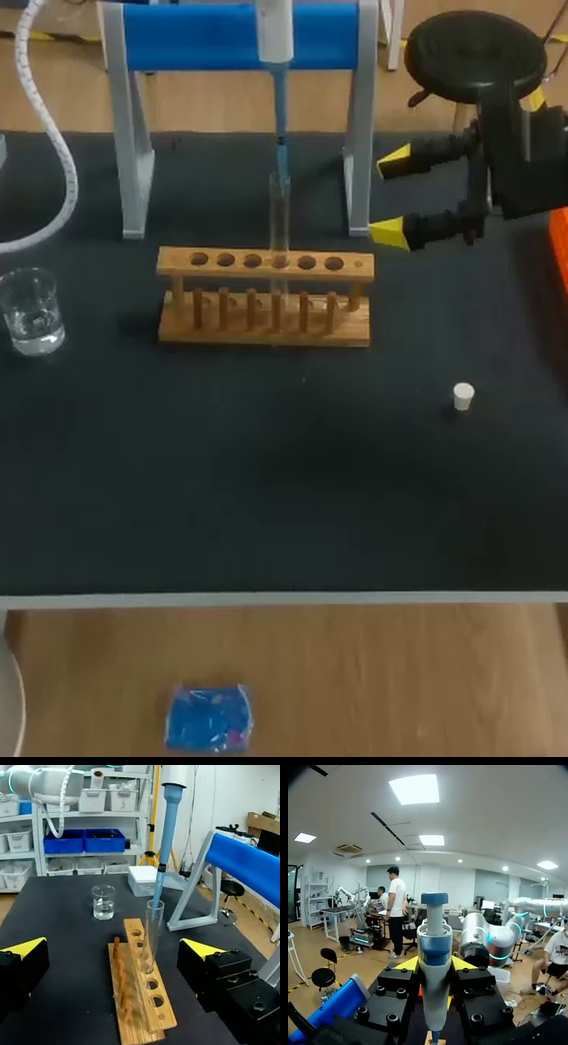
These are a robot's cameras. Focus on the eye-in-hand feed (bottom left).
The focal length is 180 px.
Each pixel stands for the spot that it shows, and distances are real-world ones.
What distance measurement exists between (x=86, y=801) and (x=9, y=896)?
144.6 centimetres

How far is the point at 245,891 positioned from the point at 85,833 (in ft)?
8.224

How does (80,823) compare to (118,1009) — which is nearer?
(118,1009)

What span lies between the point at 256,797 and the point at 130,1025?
12.720ft

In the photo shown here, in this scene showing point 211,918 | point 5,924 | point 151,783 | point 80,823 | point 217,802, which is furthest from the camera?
point 217,802

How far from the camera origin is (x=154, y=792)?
5.131 feet

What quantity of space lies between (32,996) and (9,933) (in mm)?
213

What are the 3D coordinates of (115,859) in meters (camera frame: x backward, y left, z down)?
(-2.351, 0.317, -0.594)

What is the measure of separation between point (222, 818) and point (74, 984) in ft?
10.282

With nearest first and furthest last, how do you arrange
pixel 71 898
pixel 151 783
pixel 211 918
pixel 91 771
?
1. pixel 211 918
2. pixel 71 898
3. pixel 91 771
4. pixel 151 783

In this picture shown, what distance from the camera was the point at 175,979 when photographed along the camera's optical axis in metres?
0.363

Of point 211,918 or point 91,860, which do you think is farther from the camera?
point 91,860

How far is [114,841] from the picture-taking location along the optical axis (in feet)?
5.725

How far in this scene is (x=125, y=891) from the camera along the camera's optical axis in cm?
67.2

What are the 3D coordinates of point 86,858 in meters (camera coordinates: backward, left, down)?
(-2.118, 0.654, -0.557)

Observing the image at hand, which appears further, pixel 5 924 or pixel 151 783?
pixel 151 783

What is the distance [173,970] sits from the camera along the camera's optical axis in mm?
384

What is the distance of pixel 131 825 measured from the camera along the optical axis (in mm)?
2284

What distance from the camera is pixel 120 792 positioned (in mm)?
1543

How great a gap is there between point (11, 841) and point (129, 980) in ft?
6.515

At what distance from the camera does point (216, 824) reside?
262.5 cm

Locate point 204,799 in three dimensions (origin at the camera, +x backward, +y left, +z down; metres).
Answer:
(-2.353, -1.043, -1.543)

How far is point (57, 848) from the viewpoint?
1.640 metres
